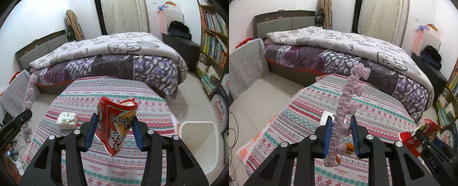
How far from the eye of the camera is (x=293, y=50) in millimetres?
699

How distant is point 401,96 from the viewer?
19.57 inches

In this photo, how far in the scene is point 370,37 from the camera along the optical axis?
1442 millimetres

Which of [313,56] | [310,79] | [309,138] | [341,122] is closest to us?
[309,138]

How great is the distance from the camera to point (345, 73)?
57.3 centimetres

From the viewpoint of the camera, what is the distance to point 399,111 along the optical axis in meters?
0.412

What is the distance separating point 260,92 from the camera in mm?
730

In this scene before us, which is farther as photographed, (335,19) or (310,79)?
(335,19)

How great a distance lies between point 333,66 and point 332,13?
2.534 meters

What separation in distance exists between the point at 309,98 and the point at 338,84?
6.86 inches

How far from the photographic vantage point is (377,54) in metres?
0.552

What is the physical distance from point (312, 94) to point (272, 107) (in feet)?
1.678

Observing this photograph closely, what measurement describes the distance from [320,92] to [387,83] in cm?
36.7

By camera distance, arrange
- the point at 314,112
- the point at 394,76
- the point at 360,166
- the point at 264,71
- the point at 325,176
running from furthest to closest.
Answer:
the point at 264,71 → the point at 394,76 → the point at 314,112 → the point at 360,166 → the point at 325,176

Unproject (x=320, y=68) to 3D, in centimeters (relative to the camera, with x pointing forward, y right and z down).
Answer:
(61.9, -15.5, -16.7)

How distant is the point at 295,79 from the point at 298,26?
1.426m

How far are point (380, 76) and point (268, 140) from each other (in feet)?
1.996

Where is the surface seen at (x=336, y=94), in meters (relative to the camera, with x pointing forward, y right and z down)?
(0.434, -0.032, 0.006)

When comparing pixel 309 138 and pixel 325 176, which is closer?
pixel 309 138

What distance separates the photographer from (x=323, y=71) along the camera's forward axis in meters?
0.618

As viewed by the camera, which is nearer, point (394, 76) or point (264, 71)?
point (394, 76)

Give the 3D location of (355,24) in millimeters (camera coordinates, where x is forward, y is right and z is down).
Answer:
(2059, 315, -1811)

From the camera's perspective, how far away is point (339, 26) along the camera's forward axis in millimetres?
2225
